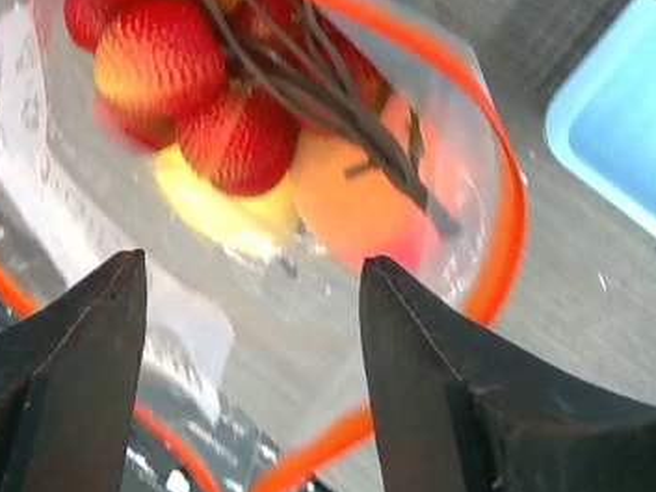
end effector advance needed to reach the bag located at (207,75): 2.9in.
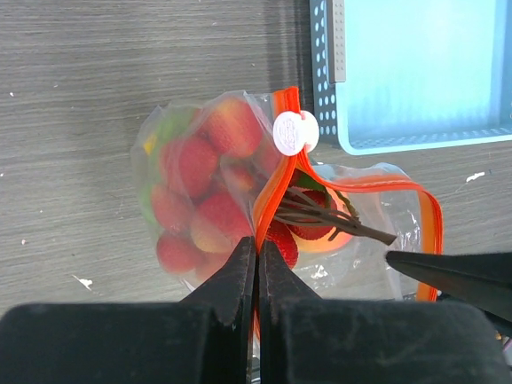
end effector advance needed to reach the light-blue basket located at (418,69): 12.1in.
